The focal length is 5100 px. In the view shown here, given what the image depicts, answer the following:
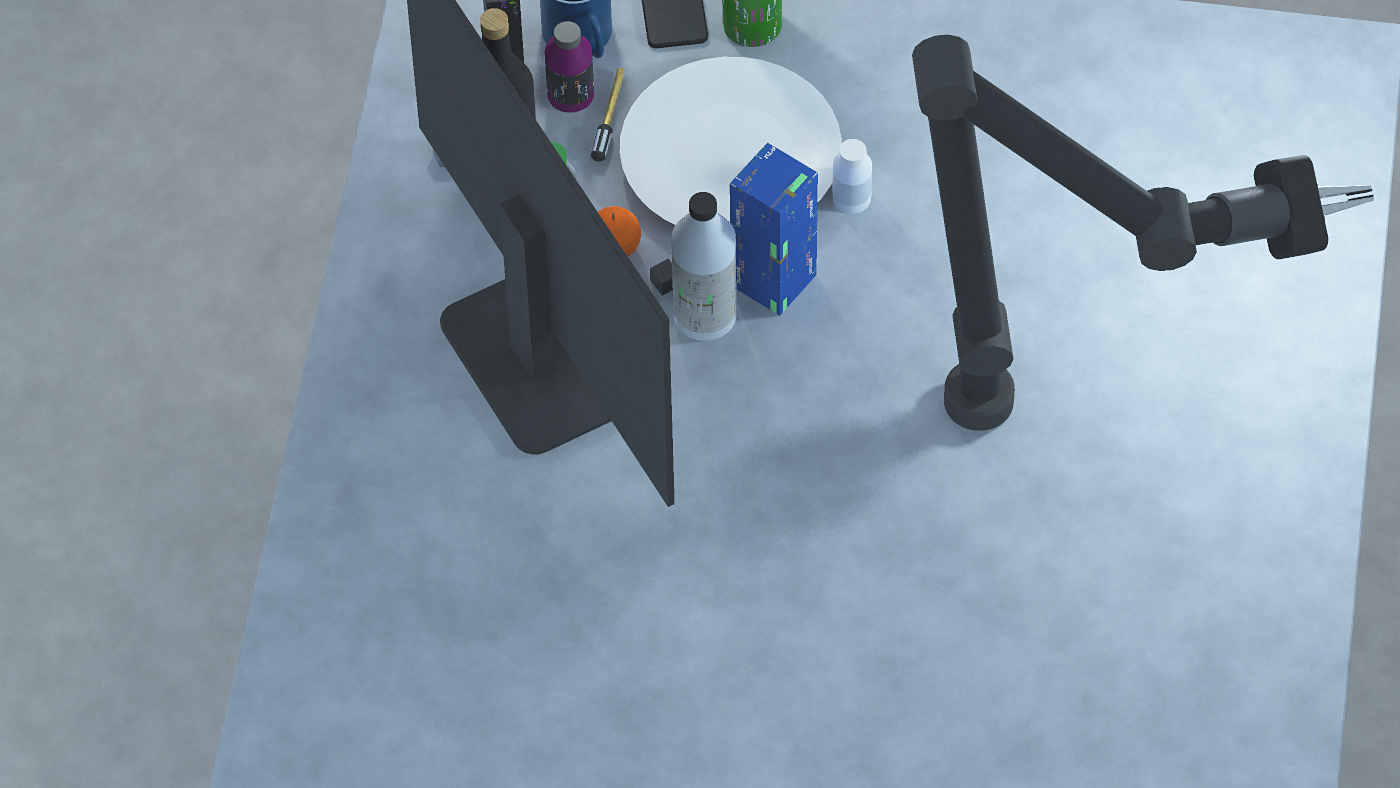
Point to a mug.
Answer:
[583,16]

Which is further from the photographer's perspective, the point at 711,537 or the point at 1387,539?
the point at 1387,539

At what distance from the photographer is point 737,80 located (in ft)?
19.06

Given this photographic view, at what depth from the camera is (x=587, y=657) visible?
5412 millimetres

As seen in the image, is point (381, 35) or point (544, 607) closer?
point (544, 607)

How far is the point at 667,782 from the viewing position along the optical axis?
5328 millimetres

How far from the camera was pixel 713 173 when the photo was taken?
18.861ft

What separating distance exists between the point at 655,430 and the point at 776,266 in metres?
0.34

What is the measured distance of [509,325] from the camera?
558.2 cm

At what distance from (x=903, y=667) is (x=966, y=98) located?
679 millimetres

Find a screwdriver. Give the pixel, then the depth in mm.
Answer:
(605, 128), 5768 mm

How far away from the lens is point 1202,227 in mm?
5158

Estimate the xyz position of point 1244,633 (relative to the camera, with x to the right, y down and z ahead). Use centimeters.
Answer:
(57.8, 25.4, 541.8)

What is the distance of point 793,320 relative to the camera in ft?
18.52

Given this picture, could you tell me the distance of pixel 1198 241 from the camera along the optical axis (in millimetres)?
5165

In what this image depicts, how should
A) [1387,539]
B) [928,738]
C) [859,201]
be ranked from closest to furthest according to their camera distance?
[928,738]
[859,201]
[1387,539]

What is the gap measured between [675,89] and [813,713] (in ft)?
2.69

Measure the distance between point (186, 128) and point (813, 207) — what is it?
147.8 centimetres

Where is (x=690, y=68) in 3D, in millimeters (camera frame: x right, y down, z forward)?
(-11, -370, 5808)
